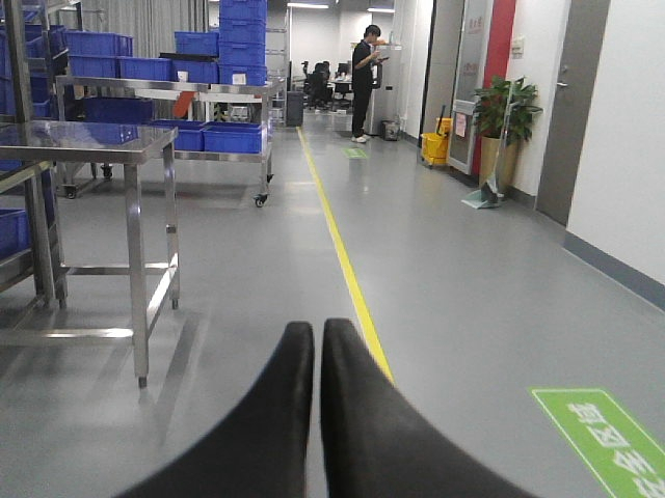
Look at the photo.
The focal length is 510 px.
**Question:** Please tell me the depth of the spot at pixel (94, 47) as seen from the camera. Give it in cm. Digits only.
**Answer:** 366.3

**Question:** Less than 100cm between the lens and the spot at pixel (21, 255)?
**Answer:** no

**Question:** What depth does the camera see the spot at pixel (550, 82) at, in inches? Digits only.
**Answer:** 155.9

